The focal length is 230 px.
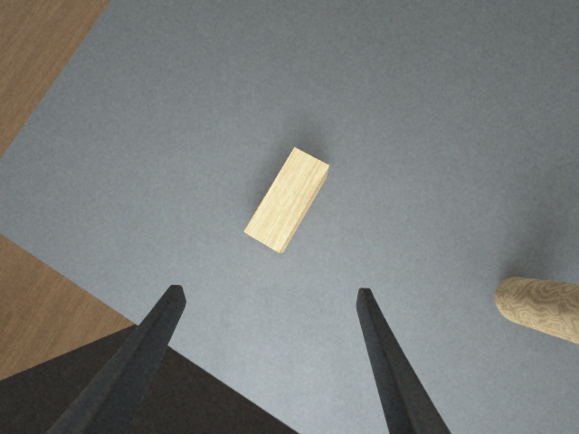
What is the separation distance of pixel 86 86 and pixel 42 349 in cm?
119.7

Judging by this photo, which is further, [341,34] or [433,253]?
[341,34]

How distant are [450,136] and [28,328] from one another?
150.2 cm

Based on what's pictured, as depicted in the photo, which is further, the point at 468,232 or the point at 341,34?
the point at 341,34

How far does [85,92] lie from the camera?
0.273 metres

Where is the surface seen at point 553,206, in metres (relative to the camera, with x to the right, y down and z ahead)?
(0.243, -0.010, 0.217)

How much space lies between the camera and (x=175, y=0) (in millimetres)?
283

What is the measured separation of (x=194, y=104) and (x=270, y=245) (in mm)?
186

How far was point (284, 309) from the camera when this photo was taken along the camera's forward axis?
0.221m

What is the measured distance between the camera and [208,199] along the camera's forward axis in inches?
9.55

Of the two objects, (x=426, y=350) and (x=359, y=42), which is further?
(x=359, y=42)

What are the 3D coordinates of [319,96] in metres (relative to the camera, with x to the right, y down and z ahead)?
(0.032, -0.129, 0.250)

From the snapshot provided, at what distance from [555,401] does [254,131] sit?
0.359 m

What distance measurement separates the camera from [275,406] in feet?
0.687

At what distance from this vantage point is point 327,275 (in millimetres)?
223

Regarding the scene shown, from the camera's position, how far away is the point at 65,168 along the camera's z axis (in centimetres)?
26.0

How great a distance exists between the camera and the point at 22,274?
3.224 feet
